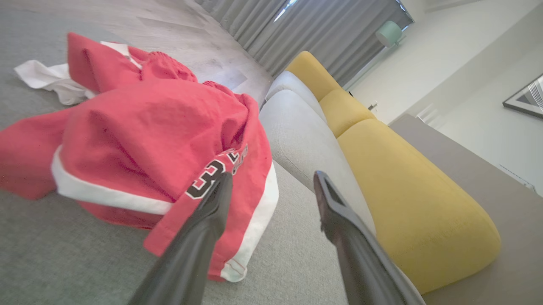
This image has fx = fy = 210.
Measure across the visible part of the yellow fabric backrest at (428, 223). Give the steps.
Actual span ≈ 112.1 cm
Opposite edges: (349, 129), (471, 274)
Span in the image = √((471 − 349)² + (274 − 129)²) = 189 px
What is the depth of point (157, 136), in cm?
13.6
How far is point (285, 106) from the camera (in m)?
1.081
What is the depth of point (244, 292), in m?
0.187
